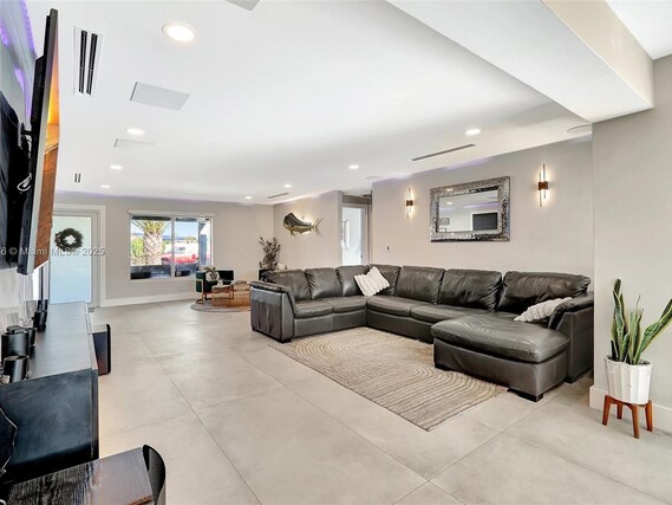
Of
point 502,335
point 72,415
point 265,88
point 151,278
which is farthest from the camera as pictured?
point 151,278

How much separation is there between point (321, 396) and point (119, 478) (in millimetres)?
1857

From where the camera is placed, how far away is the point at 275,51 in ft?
6.76

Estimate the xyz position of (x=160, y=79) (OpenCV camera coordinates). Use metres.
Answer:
(-1.23, -1.20, 2.39)

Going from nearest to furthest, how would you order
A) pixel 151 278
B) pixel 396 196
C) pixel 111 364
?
pixel 111 364
pixel 396 196
pixel 151 278

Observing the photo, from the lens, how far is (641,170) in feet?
7.99

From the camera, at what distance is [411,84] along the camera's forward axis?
8.21 ft

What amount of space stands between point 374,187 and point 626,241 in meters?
4.52

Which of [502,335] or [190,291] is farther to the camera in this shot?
[190,291]

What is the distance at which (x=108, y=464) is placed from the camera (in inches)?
48.7

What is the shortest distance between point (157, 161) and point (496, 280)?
15.5ft

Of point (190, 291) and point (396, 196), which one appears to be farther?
point (190, 291)

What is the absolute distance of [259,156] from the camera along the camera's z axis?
4.52 m

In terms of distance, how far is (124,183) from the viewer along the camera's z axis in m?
6.21

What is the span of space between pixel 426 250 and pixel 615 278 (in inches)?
127

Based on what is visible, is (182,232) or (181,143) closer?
(181,143)

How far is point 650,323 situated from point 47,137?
3652 mm

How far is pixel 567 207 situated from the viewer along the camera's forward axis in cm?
417

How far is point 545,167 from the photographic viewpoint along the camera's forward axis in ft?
14.3

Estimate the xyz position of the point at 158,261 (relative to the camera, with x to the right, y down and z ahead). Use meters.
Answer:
(-4.26, 0.23, 8.24)

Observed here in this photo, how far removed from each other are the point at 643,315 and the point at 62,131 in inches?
205

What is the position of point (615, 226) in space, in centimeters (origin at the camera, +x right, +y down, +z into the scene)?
(204, -19, 256)

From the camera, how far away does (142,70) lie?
7.40ft
